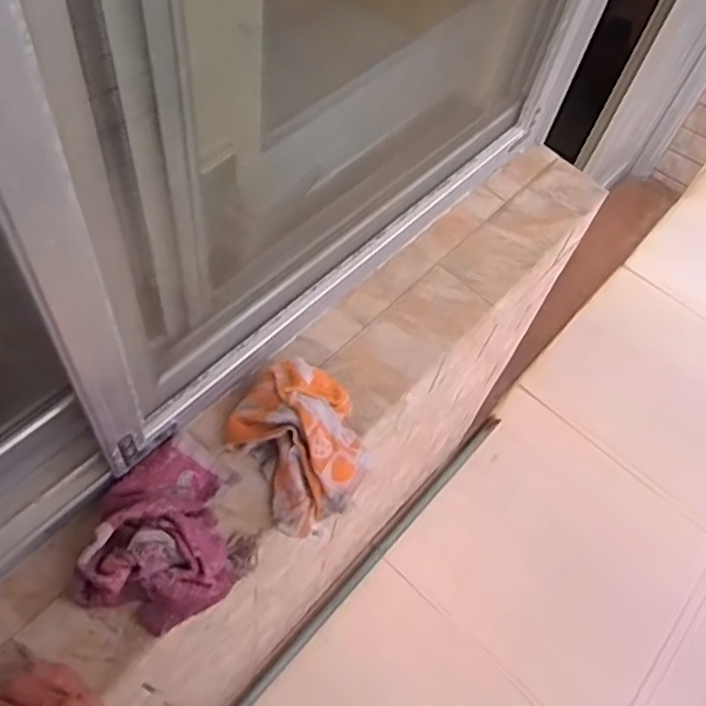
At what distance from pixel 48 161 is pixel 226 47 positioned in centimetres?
23.8

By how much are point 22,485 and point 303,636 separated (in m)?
0.977

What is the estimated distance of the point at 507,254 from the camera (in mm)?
896

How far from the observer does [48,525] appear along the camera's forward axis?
1.968 feet

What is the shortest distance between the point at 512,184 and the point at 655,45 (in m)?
0.861

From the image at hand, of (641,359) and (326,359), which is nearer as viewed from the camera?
(326,359)

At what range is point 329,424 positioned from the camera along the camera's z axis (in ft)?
2.215

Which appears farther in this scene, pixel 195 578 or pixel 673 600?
pixel 673 600

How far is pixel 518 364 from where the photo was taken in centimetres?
191.0

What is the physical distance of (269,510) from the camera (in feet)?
2.162

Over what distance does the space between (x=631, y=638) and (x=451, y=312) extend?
4.025 feet

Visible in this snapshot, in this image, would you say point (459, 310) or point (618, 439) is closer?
point (459, 310)

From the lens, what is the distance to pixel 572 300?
7.096ft

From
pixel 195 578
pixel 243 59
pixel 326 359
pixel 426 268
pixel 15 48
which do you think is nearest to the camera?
pixel 15 48

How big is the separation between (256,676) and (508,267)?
96.4cm

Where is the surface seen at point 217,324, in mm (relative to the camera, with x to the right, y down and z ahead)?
(-130, -28, 627)

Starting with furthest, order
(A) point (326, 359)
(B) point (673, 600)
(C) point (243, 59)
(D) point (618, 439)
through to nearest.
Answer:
(D) point (618, 439)
(B) point (673, 600)
(A) point (326, 359)
(C) point (243, 59)

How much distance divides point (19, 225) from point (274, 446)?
40.7cm

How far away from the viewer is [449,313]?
81.9 centimetres

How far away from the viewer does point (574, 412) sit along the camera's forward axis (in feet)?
7.202

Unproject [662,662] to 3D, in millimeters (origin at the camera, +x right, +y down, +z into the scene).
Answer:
(691, 688, 1598)

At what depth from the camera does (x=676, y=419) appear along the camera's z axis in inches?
80.53

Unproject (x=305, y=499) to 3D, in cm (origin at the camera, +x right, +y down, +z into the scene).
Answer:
(-4.7, 14.0, 65.5)
